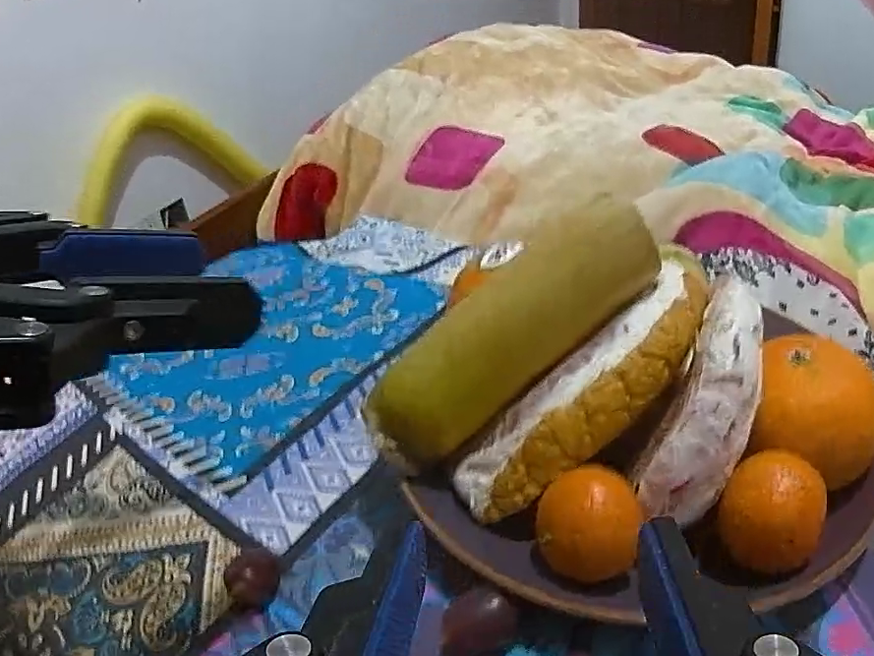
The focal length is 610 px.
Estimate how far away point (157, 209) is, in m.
1.15
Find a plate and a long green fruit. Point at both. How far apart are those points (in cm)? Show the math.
Plate: at (496, 550), depth: about 18.2 cm
Long green fruit: at (590, 261), depth: about 18.6 cm
Offset across the image: about 9.3 cm
Depth offset = 18.6 - 18.2 = 0.4 cm
Straight-line distance = sqrt(offset across the image^2 + depth offset^2) = sqrt(9.3^2 + 0.4^2) = 9.3 cm
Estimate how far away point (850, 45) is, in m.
1.46
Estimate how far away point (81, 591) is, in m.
0.18
